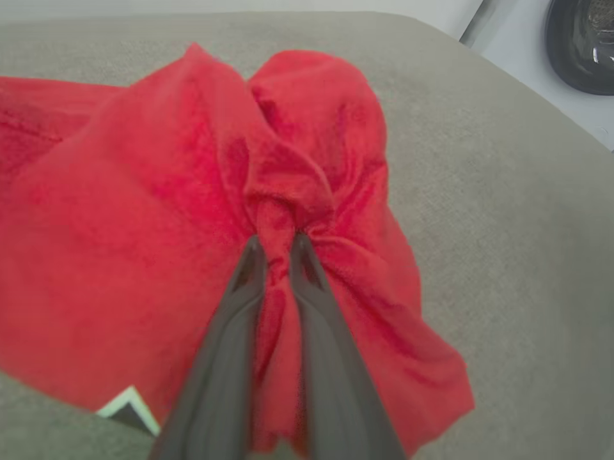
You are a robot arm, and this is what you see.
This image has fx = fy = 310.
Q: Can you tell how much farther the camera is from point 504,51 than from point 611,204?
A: 68.3 centimeters
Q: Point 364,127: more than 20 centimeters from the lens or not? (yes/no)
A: no
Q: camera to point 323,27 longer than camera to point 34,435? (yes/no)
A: yes
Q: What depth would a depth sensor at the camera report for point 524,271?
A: 20.7 centimeters
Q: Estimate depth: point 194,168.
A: 11.9 centimeters
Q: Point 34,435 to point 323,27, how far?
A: 39.7 centimeters
